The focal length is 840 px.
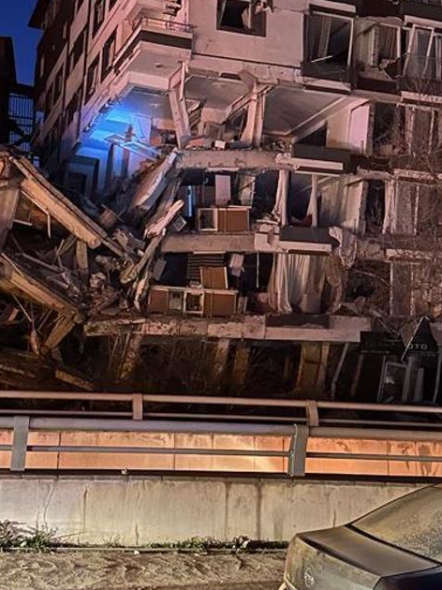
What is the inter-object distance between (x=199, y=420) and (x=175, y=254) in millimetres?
18485

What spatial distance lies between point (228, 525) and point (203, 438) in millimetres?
1798

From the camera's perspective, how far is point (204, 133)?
96.9ft

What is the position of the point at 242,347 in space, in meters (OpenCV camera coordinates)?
(0.73, 1.81, 29.61)

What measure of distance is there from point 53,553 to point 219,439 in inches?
132

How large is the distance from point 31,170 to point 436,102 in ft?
48.7

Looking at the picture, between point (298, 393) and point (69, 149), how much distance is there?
54.5 feet

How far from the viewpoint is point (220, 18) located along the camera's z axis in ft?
92.8

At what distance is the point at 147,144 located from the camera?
31.4m

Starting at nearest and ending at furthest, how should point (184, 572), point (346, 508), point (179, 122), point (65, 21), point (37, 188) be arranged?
point (184, 572)
point (346, 508)
point (37, 188)
point (179, 122)
point (65, 21)

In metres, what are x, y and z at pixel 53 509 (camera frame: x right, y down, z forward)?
(-1.93, 2.46, 9.91)

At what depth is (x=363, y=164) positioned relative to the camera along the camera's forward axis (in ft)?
100

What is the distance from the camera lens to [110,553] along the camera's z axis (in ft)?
32.1

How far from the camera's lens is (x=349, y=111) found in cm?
3111

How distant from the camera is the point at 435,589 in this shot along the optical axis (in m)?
4.82

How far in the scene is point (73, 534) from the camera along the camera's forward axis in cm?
995

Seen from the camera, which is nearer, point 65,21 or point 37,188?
point 37,188

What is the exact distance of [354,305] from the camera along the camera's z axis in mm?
29905

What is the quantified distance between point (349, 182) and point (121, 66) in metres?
9.41

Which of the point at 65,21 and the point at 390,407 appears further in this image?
the point at 65,21

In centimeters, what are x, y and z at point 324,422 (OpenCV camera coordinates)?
(149, 182, 1235)

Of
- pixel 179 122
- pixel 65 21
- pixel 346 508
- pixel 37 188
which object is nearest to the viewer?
pixel 346 508

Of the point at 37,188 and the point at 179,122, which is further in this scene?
the point at 179,122
